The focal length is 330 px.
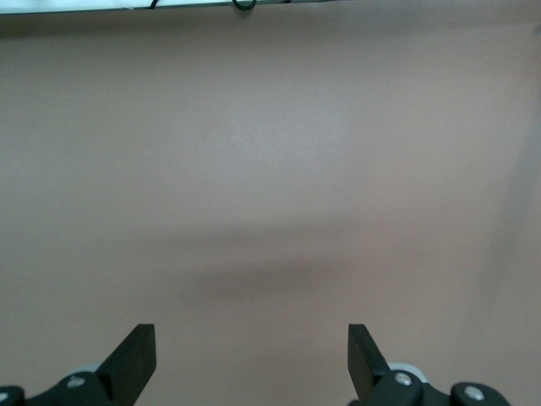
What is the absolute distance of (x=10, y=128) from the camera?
525mm

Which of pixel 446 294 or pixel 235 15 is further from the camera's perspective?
pixel 446 294

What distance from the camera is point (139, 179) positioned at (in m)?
0.542

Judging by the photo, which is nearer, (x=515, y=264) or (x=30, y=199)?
(x=30, y=199)

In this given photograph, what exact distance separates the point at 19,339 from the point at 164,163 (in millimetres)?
404

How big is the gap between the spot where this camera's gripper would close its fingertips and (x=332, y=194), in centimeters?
41.4

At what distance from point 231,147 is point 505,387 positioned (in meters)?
0.668

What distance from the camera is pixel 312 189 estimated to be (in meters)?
0.553

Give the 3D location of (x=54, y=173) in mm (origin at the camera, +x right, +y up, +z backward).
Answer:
(-361, 54, -537)

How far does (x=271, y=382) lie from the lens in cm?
59.4

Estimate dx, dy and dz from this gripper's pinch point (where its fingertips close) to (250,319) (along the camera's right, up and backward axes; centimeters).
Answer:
(-2.9, -13.7, -41.4)

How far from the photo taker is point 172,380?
0.587 metres

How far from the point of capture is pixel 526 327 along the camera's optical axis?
59.6 centimetres

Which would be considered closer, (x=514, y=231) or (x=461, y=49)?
(x=461, y=49)

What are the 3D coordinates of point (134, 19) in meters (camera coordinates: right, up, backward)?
(-0.218, 0.296, -0.512)

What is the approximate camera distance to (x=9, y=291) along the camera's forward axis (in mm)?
559

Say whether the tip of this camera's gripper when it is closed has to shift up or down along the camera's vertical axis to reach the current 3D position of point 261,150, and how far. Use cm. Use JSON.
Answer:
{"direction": "up", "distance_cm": 15.6}

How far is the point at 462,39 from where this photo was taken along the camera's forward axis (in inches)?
20.69

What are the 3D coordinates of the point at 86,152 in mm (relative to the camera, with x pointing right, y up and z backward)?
(-306, 89, -534)

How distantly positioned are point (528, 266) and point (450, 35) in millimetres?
422

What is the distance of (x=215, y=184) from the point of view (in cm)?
54.8

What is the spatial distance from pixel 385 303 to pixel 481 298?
0.575 feet

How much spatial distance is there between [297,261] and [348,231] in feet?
0.338

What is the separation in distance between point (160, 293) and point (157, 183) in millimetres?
191

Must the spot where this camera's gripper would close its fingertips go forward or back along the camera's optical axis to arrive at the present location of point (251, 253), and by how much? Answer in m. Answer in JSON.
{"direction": "forward", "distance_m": 0.400}
